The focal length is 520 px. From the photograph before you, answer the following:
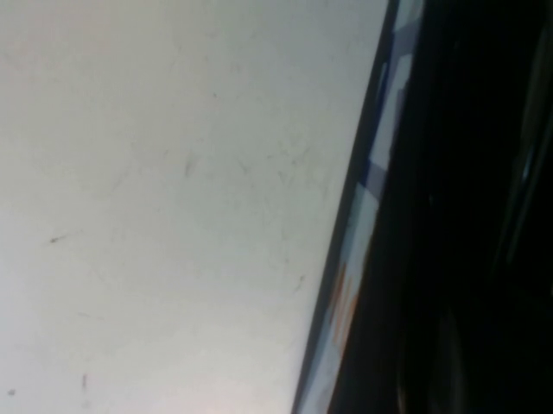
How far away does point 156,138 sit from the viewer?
146 mm

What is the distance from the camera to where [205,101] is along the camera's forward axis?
0.476 feet

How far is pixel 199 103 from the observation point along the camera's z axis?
0.145 metres

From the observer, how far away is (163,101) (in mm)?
145

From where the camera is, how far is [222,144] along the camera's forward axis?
147 mm

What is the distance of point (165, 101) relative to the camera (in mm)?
145

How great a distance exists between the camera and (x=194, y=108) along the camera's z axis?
0.476 ft

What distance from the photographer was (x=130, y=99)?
0.472 ft

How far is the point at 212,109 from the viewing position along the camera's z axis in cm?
14.5
